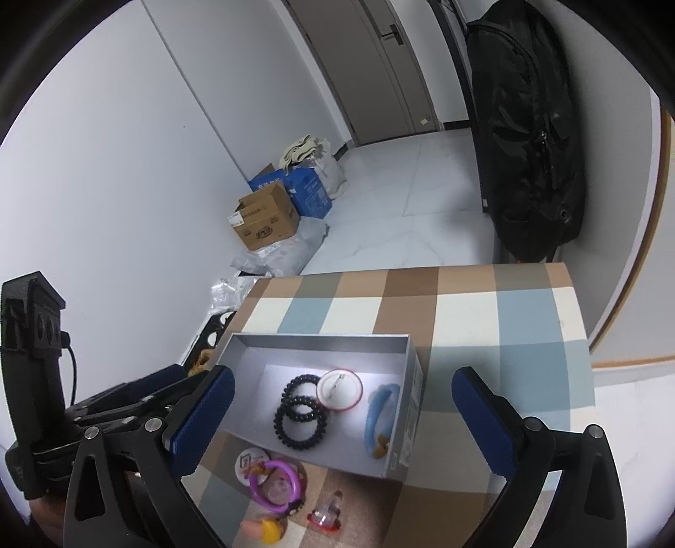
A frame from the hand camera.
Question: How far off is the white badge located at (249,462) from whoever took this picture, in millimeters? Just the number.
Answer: 199

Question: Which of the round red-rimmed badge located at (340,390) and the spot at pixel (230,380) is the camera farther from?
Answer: round red-rimmed badge located at (340,390)

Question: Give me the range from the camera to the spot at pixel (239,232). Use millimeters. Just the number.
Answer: 1127

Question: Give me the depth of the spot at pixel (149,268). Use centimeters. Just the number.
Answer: 81.8

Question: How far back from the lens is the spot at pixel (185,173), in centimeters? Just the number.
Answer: 92.0

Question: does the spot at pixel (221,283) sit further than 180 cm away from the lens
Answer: Nope

